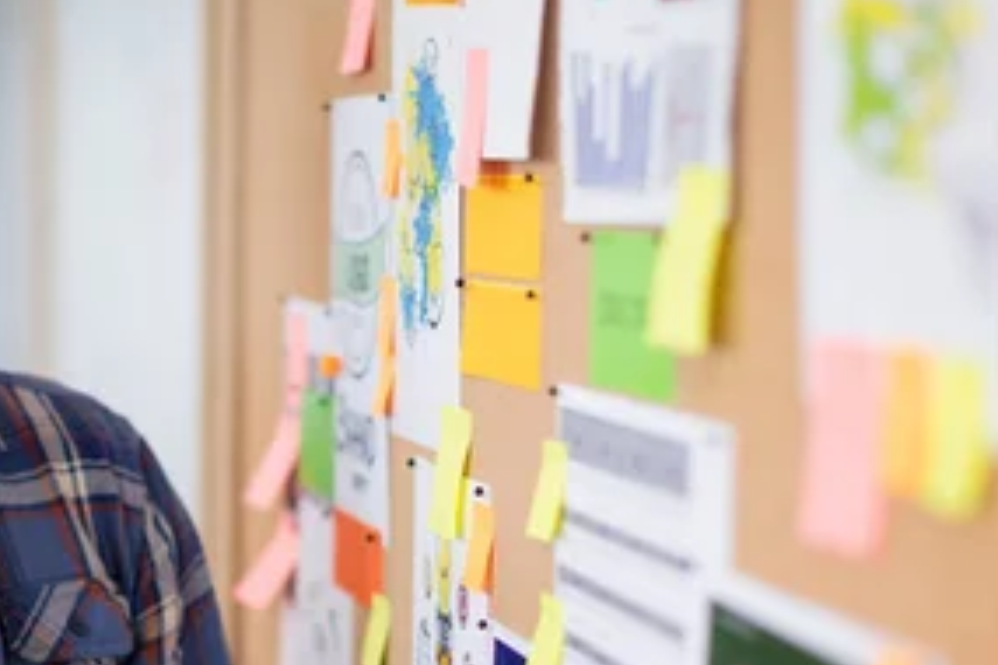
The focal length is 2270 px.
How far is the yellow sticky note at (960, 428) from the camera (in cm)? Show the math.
Edge pixels: (962, 358), (954, 519)
Real size ≈ 7.0 cm
Size in the image = √((962 − 954)² + (519 − 358)²) = 161 px
Distance = focal length × real size / size in the image = 2270 × 7.0 / 161 = 98.7 cm
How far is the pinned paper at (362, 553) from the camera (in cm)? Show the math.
Edge pixels: (358, 520), (358, 605)
Real size ≈ 8.0 cm
Size in the image = 605 − 520 = 85 px
Distance = focal length × real size / size in the image = 2270 × 8.0 / 85 = 213.6 cm
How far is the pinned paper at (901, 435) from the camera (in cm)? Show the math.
Edge pixels: (909, 350), (902, 499)
Real size ≈ 6.8 cm
Size in the image = √((909 − 902)² + (499 − 350)²) = 149 px
Distance = focal length × real size / size in the image = 2270 × 6.8 / 149 = 103.6 cm
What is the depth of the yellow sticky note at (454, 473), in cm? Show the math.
Edge pixels: (459, 405), (442, 539)
Real size ≈ 10.5 cm
Size in the image = √((459 − 442)² + (539 − 405)²) = 135 px
Distance = focal length × real size / size in the image = 2270 × 10.5 / 135 = 176.6 cm
